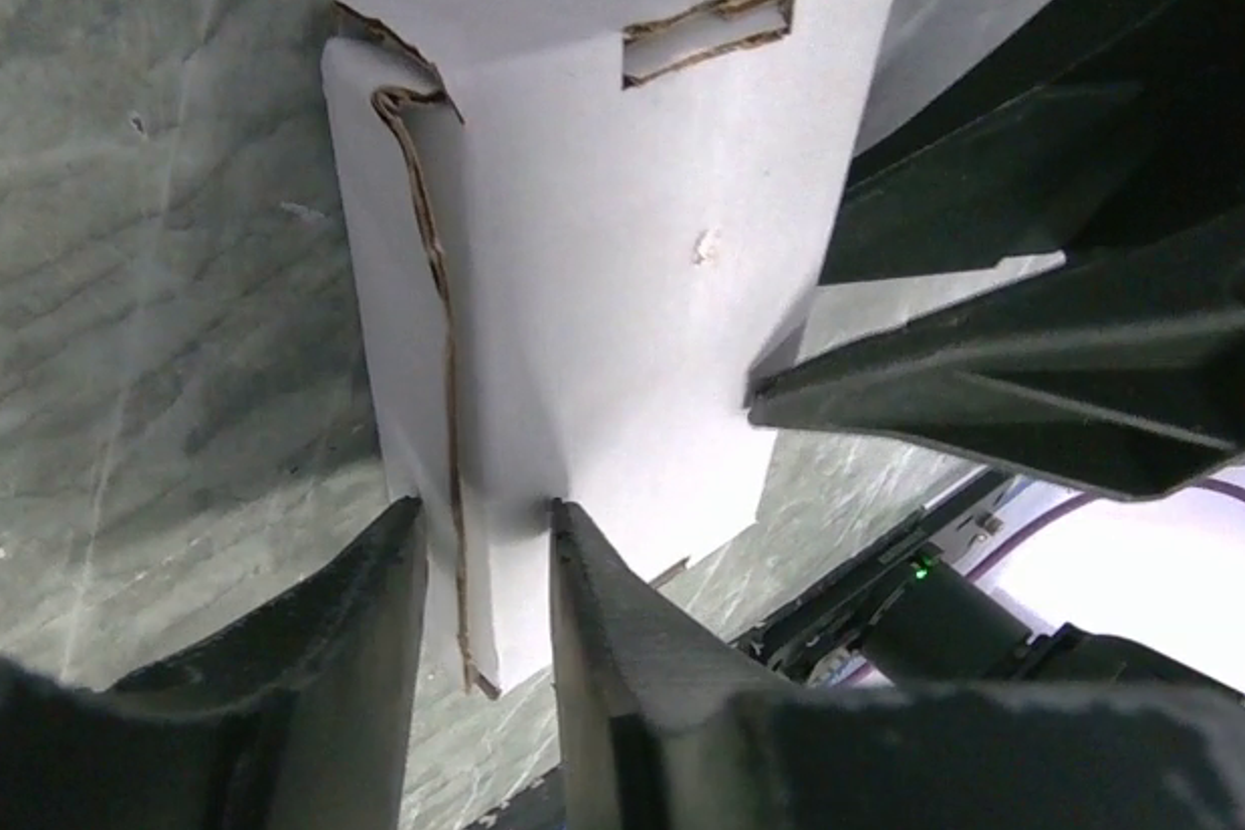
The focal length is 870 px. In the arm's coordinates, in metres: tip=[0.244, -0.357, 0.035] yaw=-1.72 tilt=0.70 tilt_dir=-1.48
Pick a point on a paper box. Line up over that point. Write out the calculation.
Paper box: at (593, 89)
Spot straight below the gripper: (488, 514)
Error right in the image ≈ 0.011 m
Error up in the image ≈ 0.073 m
Image right, in the arm's axes = (cos(yaw), sin(yaw)) = (cos(-1.72), sin(-1.72)) = (-0.149, -0.989)
Image up, in the arm's axes = (-sin(yaw), cos(yaw)) = (0.989, -0.149)
Move = error right * image right + error up * image up = 0.011 * (-0.149, -0.989) + 0.073 * (0.989, -0.149) = (0.071, -0.022) m
New position = tip + move = (0.244, -0.357) + (0.071, -0.022) = (0.315, -0.379) m
Distance to move = sqrt(0.071^2 + (-0.022)^2) = 0.074 m
Lined up to begin with (within 0.02 m)? 0.074 >= 0.02, so no
